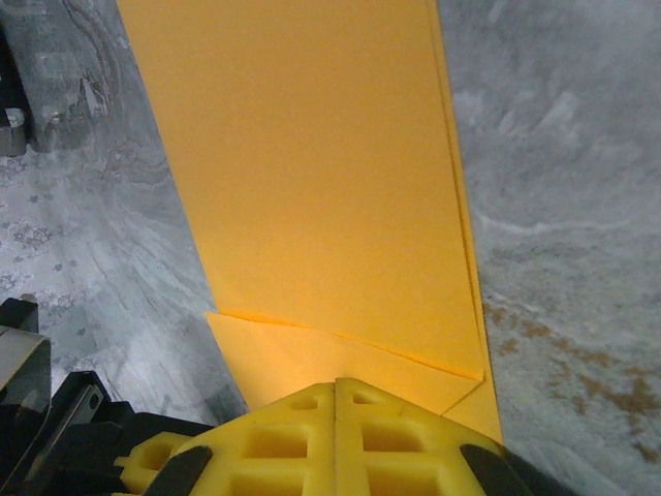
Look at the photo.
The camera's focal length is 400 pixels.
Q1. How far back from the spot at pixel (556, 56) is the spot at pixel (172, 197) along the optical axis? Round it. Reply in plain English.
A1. In this image, the spot at pixel (172, 197) is behind the spot at pixel (556, 56) by roughly 0.11 m.

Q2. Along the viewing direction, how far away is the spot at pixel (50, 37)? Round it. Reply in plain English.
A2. In this image, the depth of the spot at pixel (50, 37) is roughly 0.24 m.

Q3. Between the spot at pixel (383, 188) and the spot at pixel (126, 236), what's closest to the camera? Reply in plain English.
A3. Depth-wise, of the spot at pixel (383, 188) and the spot at pixel (126, 236), the nearer is the spot at pixel (383, 188).

